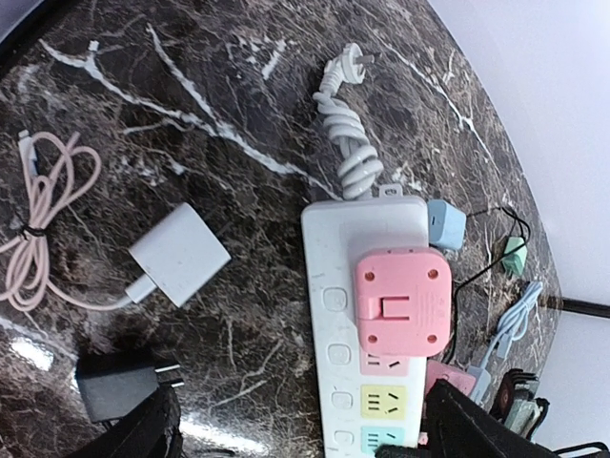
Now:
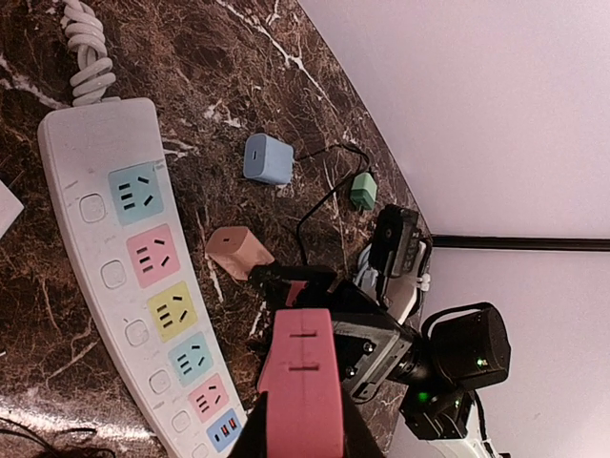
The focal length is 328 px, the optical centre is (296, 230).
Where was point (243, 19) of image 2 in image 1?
[424, 79]
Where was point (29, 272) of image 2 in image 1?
[218, 313]
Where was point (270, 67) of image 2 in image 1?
[447, 129]
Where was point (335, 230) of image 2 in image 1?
[485, 293]
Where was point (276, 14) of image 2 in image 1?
[451, 73]
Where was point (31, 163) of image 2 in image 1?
[234, 212]
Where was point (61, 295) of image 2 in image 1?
[244, 336]
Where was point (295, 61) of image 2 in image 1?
[468, 122]
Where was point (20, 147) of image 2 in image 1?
[223, 195]
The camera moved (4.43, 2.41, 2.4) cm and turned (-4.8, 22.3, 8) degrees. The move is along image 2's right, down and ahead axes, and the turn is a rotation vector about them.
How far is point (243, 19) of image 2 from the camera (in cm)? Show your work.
Same point in image 1: (424, 79)
Lens distortion: too large to triangulate
Estimated depth ≈ 29.4 cm
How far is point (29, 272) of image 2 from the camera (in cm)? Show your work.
Same point in image 1: (218, 313)
Lens distortion: too large to triangulate
Estimated depth ≈ 15.3 cm
